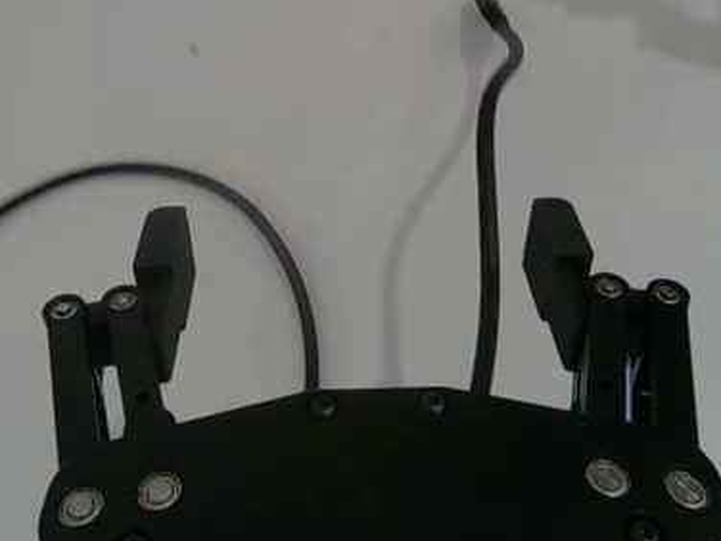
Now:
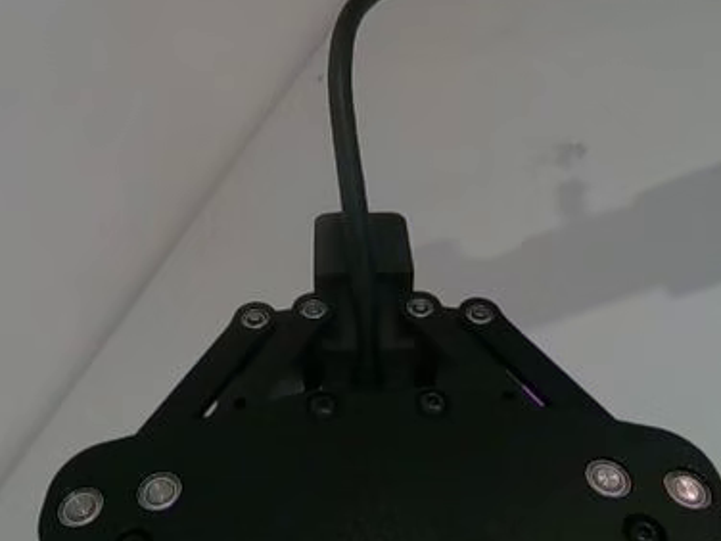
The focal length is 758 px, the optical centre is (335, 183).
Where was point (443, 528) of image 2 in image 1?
on the gripper
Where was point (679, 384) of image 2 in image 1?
[662, 249]
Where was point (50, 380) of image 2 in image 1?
out of view
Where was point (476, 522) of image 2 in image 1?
on the gripper
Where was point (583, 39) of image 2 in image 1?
out of view
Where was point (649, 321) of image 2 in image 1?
[646, 173]
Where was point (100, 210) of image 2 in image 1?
out of view
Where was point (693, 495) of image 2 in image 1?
on the gripper
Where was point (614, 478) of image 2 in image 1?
on the gripper
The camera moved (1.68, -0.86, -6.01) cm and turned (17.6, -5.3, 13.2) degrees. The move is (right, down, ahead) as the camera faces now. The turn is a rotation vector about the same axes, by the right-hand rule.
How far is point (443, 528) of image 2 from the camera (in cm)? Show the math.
In image 1: it moves with the camera, so can't triangulate
Depth ≈ 10.4 cm
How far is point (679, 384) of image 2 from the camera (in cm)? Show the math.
In image 1: (662, 249)
Lens distortion: small
Without the rotation = (662, 249) rotated by (-17.6, 5.3, -13.2) degrees = (809, 408)
Disparity in x = 809 - 679 = 130 px
Pixels from centre = 809 - 335 = 474 px
Depth = (focal length · move right - pixels from centre · move ahead) / disparity = (758 · 1.68 - 474 · (-6.01)) / 130 = (1273.44 - (-2848.74)) / 130 = 4122.18 / 130 = 31.7 cm
